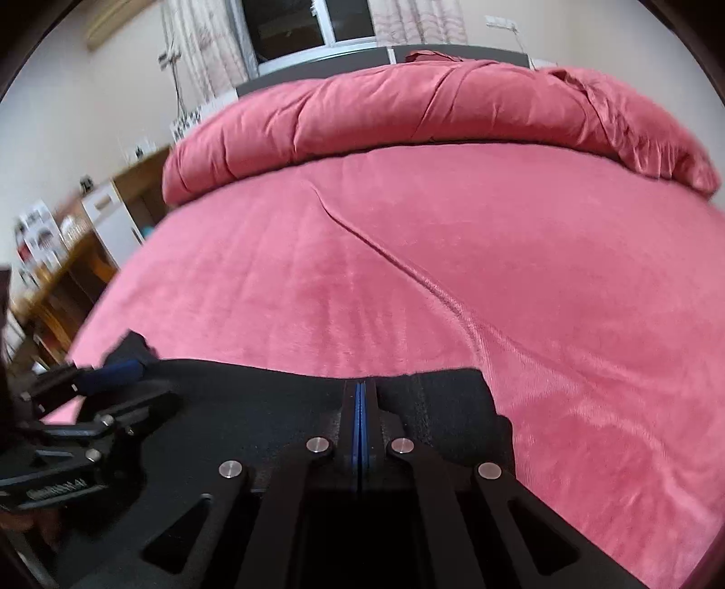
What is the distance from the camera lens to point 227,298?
236mm

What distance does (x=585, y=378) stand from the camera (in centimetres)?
12.3

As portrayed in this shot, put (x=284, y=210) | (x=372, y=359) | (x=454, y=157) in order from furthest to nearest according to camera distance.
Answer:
(x=454, y=157), (x=284, y=210), (x=372, y=359)

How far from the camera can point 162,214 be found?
1750mm

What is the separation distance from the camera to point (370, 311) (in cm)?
18.8

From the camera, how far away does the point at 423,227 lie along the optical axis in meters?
0.248

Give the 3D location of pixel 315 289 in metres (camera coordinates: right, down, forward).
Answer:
(-0.036, -0.020, 0.216)

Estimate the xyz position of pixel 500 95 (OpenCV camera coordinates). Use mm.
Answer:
(280, -438, 371)

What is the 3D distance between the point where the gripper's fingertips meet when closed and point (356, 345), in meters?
0.046

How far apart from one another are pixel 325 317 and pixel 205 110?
193.0 cm

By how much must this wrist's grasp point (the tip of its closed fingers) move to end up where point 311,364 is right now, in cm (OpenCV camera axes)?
(-3.2, -0.6, 4.0)

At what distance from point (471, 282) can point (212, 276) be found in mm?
257

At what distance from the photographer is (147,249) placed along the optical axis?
44.1cm

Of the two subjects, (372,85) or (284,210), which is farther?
(372,85)

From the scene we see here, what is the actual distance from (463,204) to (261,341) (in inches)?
9.58

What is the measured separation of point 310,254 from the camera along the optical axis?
0.251 metres

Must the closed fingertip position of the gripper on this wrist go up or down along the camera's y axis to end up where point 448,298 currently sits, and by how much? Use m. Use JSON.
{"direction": "up", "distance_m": 0.048}

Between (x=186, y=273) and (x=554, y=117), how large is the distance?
725mm

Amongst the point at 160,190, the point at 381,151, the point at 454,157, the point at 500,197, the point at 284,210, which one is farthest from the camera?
the point at 160,190

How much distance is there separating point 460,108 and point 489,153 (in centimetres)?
11.6

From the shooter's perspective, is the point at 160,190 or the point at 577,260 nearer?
the point at 577,260

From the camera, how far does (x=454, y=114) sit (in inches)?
16.19

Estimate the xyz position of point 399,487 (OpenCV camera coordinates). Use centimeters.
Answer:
(1.0, 4.5, 6.2)

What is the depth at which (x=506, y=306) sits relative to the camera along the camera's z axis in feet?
0.553

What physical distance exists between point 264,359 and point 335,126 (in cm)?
48.1

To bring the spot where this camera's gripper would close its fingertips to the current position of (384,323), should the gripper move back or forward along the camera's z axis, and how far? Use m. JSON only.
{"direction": "forward", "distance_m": 0.050}

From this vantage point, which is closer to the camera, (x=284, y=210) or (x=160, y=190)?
(x=284, y=210)
